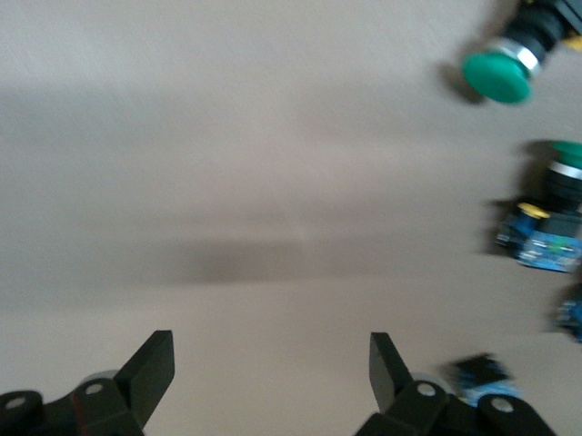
In camera coordinates, the spot at <509, 49> has a depth of 6.7 inches.
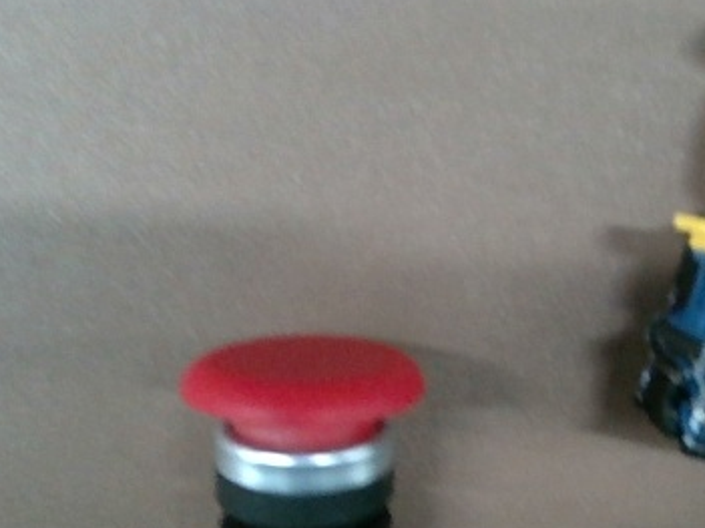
In camera coordinates, the spot at <270, 454> has a depth of 4.5 inches.
